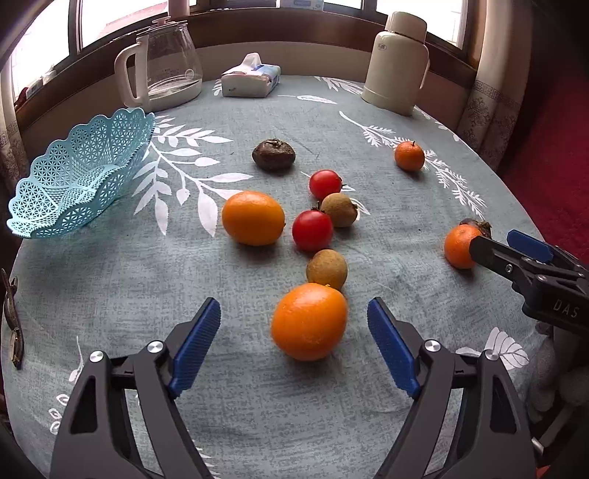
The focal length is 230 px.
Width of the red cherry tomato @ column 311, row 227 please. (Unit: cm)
2.8

